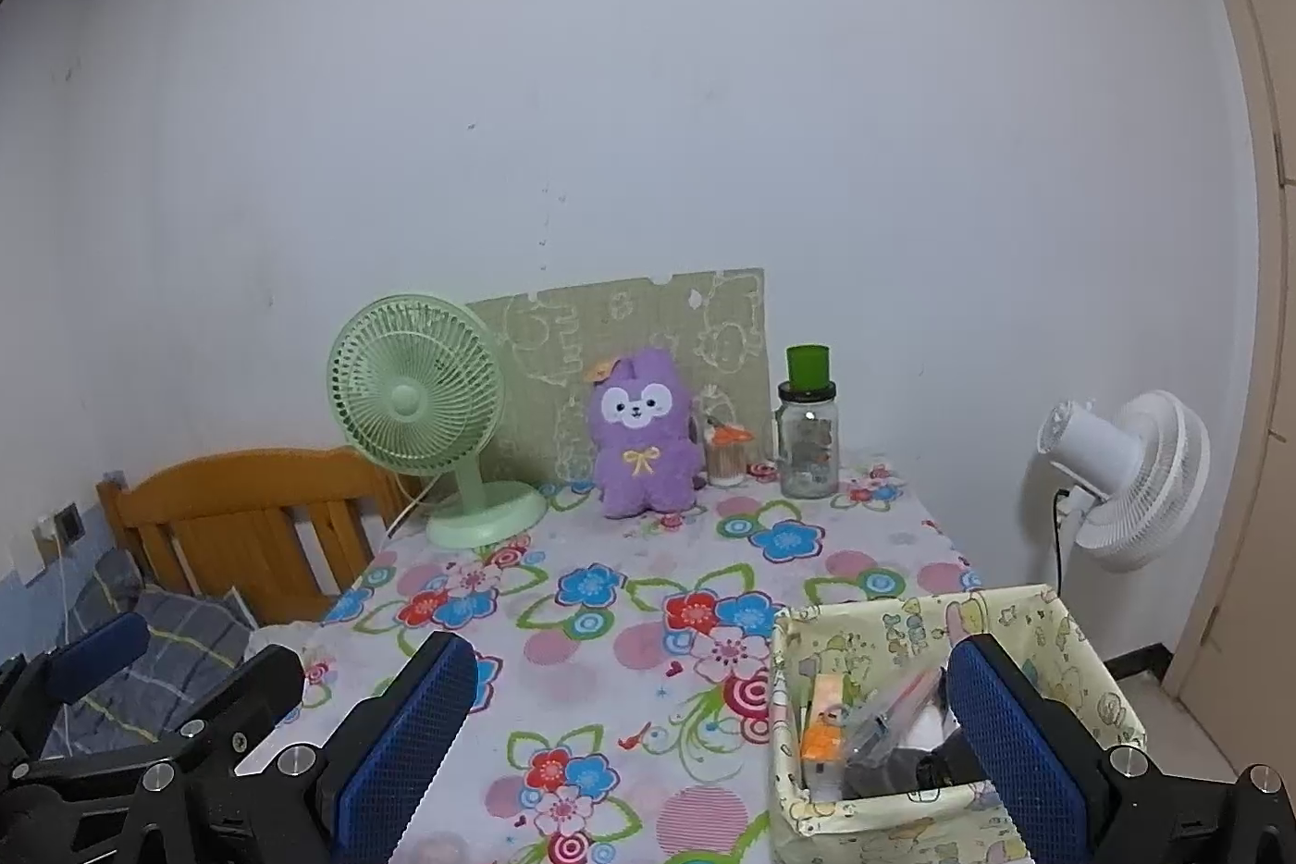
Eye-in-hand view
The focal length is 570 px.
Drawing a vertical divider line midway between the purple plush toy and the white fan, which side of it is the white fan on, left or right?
Right
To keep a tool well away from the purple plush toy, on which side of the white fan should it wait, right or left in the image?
Right
